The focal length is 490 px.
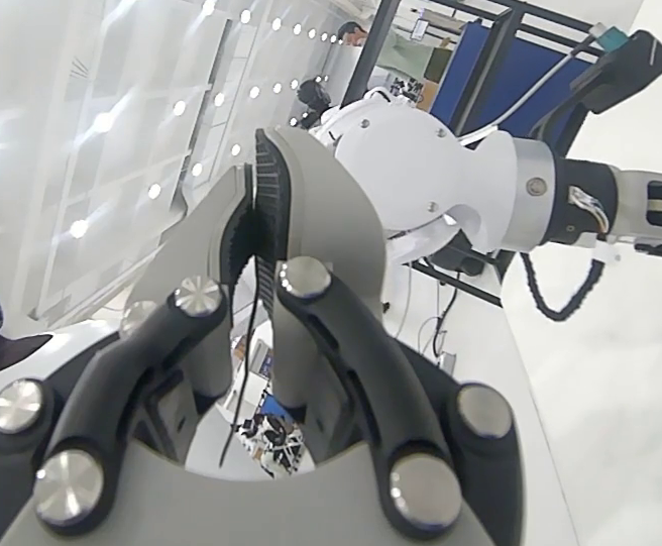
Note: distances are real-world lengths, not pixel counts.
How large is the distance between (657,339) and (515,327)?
12.12 inches

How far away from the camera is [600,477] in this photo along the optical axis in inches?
19.66

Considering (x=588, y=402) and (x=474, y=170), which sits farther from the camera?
(x=588, y=402)

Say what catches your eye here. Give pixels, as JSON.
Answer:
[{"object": "black zip tie", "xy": [247, 337]}]

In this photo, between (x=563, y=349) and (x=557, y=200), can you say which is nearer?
(x=557, y=200)

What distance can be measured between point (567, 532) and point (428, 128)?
0.406m

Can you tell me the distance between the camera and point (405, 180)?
303 millimetres

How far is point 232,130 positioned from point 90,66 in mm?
2869

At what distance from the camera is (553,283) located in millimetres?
726

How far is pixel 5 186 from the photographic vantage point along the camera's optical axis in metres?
3.951

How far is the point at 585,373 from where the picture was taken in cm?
58.4

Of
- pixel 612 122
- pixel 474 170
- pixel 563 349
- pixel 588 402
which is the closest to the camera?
pixel 474 170

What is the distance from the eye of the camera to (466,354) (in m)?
2.758

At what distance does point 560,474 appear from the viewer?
0.559m

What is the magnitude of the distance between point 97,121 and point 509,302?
483.9cm

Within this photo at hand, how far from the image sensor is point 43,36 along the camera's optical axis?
3489 millimetres

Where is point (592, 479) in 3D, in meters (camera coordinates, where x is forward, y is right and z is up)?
(0.508, 0.228, -0.177)

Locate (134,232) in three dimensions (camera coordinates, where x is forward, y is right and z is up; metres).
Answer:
(6.177, -2.507, 0.484)
